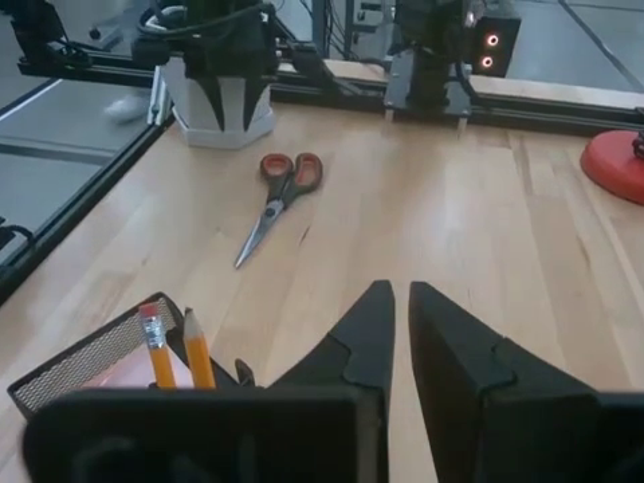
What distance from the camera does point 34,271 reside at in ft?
1.374

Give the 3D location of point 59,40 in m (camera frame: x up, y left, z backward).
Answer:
(0.318, 0.413, -0.720)

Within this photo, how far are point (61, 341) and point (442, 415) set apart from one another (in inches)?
14.23

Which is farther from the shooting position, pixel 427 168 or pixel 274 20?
pixel 427 168

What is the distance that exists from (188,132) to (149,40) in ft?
0.540

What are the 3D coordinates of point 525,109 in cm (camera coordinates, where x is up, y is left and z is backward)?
(20.3, -31.2, -64.0)

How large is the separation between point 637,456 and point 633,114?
76.9 cm

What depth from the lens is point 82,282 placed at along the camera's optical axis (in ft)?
1.328

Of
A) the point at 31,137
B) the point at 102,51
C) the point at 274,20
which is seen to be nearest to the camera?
the point at 274,20

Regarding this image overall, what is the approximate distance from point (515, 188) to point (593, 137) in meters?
0.207

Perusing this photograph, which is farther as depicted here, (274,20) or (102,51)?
(102,51)

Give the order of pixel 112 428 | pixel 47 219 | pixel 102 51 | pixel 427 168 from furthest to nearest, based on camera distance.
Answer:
1. pixel 102 51
2. pixel 427 168
3. pixel 47 219
4. pixel 112 428

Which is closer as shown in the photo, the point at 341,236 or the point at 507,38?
the point at 341,236

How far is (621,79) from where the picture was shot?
9.533 feet

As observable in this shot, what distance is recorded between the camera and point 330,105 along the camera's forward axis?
0.661 metres

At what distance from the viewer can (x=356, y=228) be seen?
458mm

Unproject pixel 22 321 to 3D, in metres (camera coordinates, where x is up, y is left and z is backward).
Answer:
(-0.065, 0.242, -0.373)

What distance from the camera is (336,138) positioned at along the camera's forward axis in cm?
59.6

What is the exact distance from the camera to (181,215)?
0.473 metres

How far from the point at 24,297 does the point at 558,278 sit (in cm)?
48.3

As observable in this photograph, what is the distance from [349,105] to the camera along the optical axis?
0.655 m

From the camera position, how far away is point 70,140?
228.6cm

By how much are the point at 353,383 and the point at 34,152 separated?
2594 millimetres
